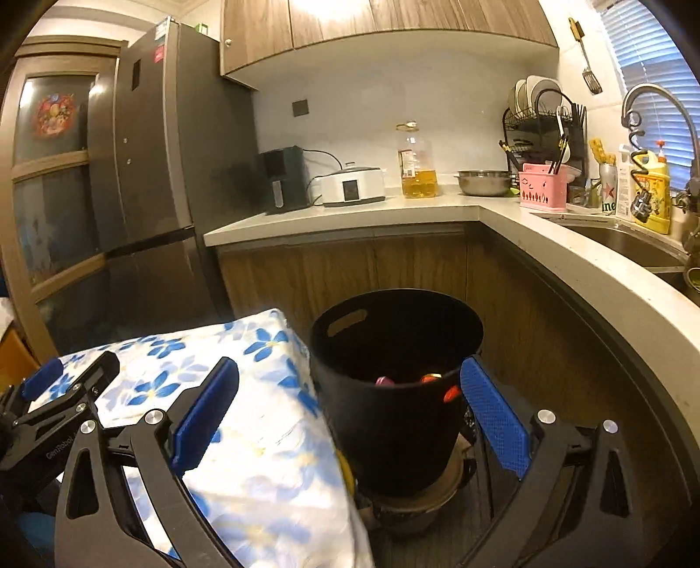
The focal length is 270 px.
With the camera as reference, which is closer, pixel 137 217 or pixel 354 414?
pixel 354 414

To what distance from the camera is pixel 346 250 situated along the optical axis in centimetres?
87.0

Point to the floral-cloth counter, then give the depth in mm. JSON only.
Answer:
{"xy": [271, 458], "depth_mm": 244}

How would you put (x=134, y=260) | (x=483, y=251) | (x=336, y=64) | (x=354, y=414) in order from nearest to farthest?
(x=354, y=414) < (x=483, y=251) < (x=134, y=260) < (x=336, y=64)

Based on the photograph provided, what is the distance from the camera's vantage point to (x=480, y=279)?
795 millimetres

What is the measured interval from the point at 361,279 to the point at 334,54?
1032 mm

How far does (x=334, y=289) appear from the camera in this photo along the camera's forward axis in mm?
934

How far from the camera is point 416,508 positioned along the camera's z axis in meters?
0.390

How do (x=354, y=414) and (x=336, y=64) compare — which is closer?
(x=354, y=414)

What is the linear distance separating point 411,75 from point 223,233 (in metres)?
1.162

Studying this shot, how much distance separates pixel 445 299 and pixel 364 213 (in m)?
0.480

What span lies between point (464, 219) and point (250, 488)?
0.803 meters

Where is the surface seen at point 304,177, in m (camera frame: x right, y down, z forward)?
(-0.207, -0.514, 1.194)

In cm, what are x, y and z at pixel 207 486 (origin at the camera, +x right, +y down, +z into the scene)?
(-14.8, 21.0, 19.6)

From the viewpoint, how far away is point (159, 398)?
12.40 inches

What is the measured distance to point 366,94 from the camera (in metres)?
1.112

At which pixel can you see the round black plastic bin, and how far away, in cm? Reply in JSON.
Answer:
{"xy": [393, 414], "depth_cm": 24.9}

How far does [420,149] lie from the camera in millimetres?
995

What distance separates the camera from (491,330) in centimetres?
72.6
